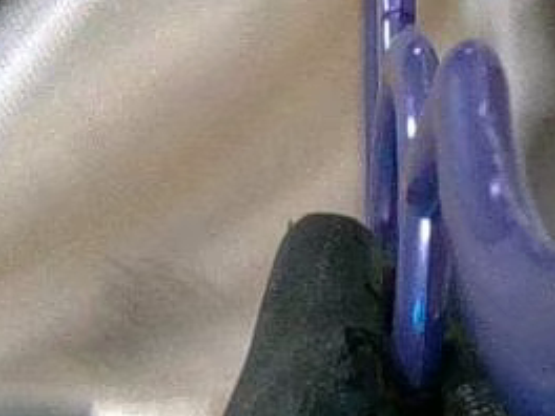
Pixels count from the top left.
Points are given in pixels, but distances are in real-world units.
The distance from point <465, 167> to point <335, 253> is 1.5 cm.
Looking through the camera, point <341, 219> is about 8.6 cm away.
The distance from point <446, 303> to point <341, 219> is 1.8 cm.
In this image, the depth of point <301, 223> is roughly 8.7 cm.
